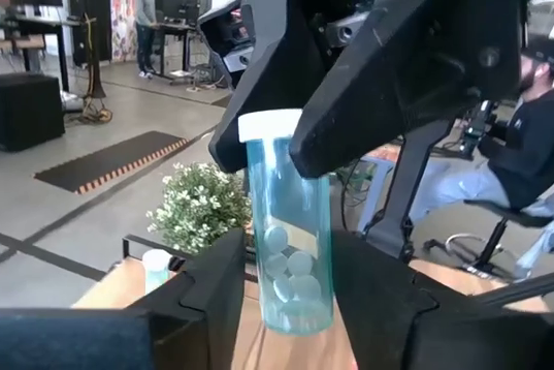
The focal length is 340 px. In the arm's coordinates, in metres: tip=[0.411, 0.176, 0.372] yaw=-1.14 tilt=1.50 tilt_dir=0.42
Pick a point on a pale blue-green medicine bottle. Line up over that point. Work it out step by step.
Pale blue-green medicine bottle: pixel (291, 246)
Going straight down, the gripper lands at: (294, 245)
Error right in the image ≈ -0.002 m
Error up in the image ≈ -0.008 m
Image right, in the arm's axes = (cos(yaw), sin(yaw)) = (cos(-1.14), sin(-1.14)) = (0.418, -0.909)
Image up, in the arm's axes = (-sin(yaw), cos(yaw)) = (0.909, 0.418)
Move = error right × image right + error up × image up = -0.002 × (0.418, -0.909) + (-0.008) × (0.909, 0.418) = (-0.008, -0.002) m
Target = tip + move = (0.411, 0.176) + (-0.008, -0.002) = (0.403, 0.174) m
Length of the move = √((-0.008)² + (-0.002)²) = 0.008 m
Lined up before moving (within 0.02 m)? 0.008 < 0.02, so yes
